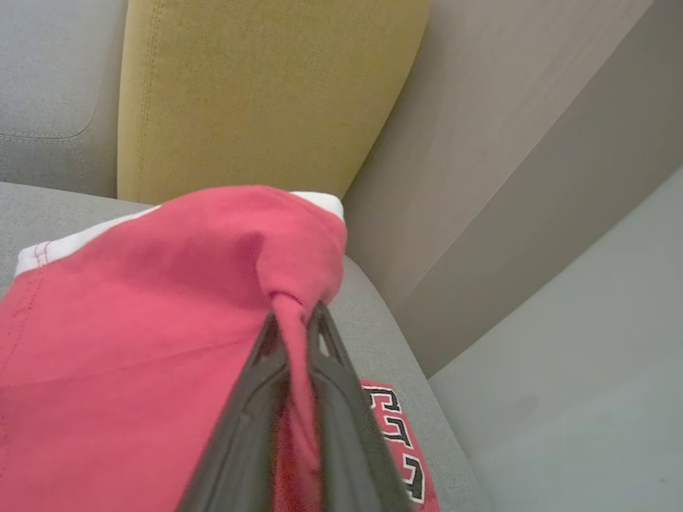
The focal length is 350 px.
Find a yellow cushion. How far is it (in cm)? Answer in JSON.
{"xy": [260, 87], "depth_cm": 35.8}
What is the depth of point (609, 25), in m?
0.240
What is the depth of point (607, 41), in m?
0.242
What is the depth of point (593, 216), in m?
0.390
